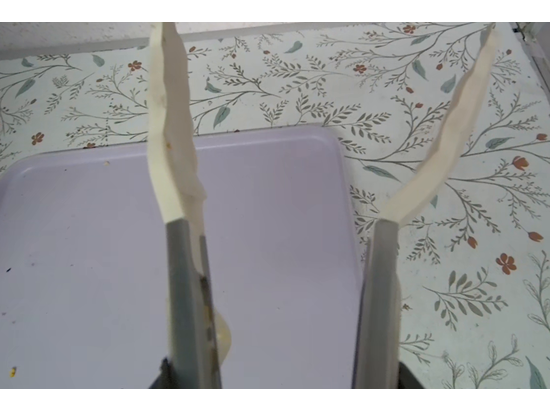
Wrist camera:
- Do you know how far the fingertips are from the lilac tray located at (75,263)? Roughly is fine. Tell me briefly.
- Close to 311 millimetres.
